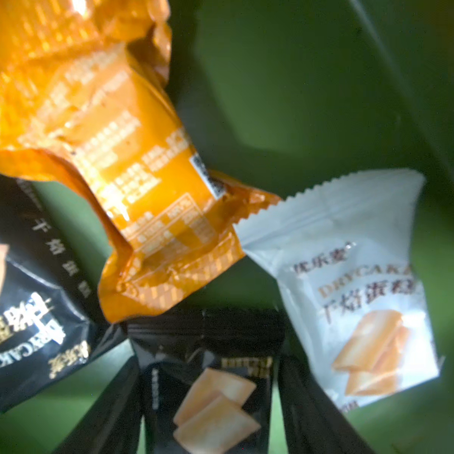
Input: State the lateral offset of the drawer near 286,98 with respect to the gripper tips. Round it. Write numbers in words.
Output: Right one inch.
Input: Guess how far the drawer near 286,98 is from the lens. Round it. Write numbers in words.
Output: Three inches.
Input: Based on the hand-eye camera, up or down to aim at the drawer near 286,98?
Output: Up.
